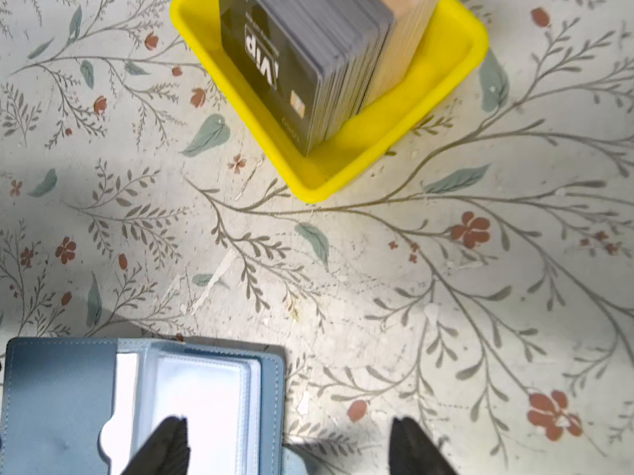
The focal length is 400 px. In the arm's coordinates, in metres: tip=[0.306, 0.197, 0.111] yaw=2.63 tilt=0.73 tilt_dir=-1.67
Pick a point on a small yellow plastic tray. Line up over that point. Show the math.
Small yellow plastic tray: pixel (453, 45)
Going straight down, the gripper lands at: (366, 373)
Error right in the image ≈ 0.046 m
Error up in the image ≈ 0.128 m
Image right, in the arm's axes = (cos(yaw), sin(yaw)) = (cos(2.63), sin(2.63)) = (-0.872, 0.490)
Image up, in the arm's axes = (-sin(yaw), cos(yaw)) = (-0.490, -0.872)
Move = error right × image right + error up × image up = 0.046 × (-0.872, 0.490) + 0.128 × (-0.490, -0.872) = (-0.103, -0.089) m
New position = tip + move = (0.306, 0.197) + (-0.103, -0.089) = (0.203, 0.108) m
Distance to move = √((-0.103)² + (-0.089)²) = 0.136 m
Lined up to begin with (within 0.02 m)? 0.136 ≥ 0.02, so no
